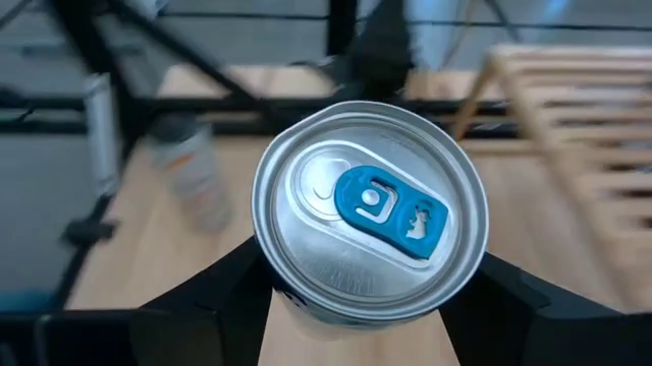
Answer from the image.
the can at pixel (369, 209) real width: 0.05 m
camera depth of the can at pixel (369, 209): 0.08 m
